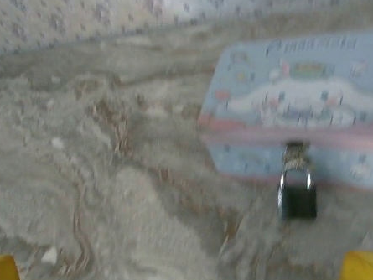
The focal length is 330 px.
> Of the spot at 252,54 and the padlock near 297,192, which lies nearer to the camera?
The padlock near 297,192.
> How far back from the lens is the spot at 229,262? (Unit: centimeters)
About 28.6 cm.
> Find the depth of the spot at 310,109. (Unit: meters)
About 0.271 m.
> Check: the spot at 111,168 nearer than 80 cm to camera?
Yes.
